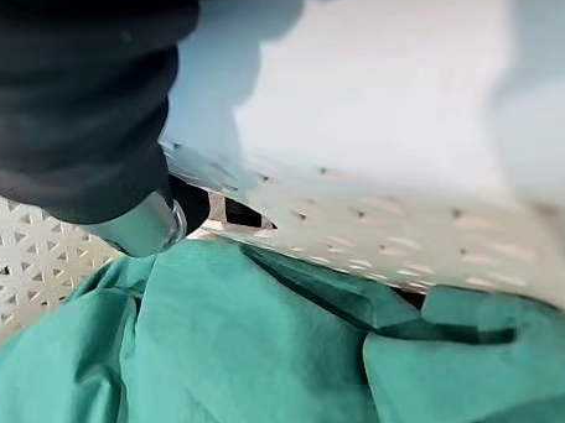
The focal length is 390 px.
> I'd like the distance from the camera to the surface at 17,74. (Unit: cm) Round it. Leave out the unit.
5
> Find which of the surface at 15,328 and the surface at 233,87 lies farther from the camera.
surface at 15,328
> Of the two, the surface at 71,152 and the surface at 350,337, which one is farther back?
surface at 350,337
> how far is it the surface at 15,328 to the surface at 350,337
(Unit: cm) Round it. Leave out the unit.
17
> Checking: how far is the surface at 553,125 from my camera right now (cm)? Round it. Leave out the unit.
5
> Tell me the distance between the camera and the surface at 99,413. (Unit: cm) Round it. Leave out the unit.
14
